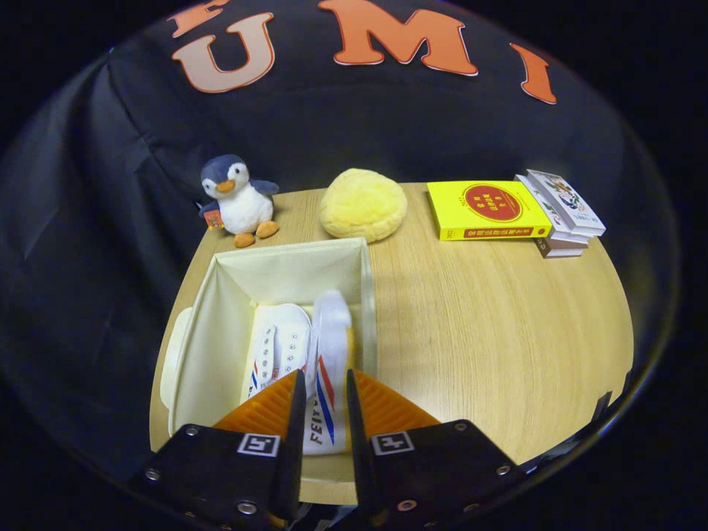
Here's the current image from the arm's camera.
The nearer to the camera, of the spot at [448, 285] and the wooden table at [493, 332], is the wooden table at [493, 332].
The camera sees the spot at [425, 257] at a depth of 0.30m.
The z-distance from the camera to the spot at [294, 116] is 0.37m.
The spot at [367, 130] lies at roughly 0.39m from the camera.
